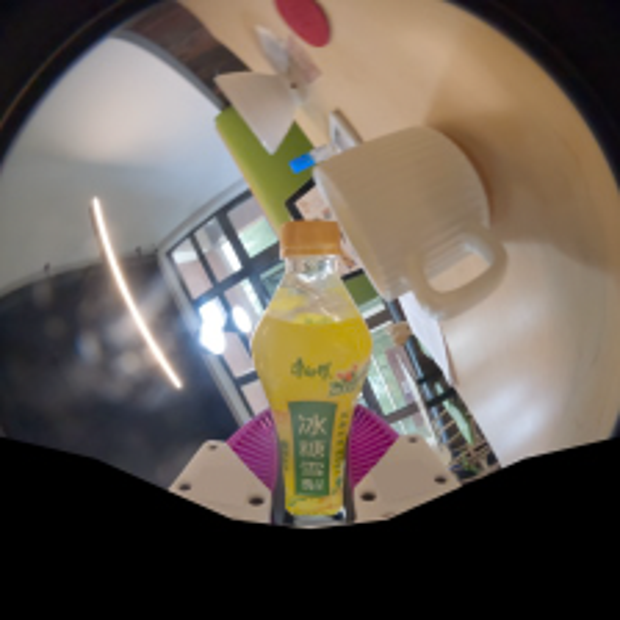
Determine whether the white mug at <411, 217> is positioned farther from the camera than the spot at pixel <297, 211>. No.
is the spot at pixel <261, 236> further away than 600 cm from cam No.
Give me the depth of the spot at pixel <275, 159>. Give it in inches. Approximately 39.4 in.
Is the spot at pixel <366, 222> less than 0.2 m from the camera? Yes.
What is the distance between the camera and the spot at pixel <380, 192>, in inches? Approximately 3.4 in.
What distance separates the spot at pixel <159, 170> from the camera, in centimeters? Approximately 146.7 cm.
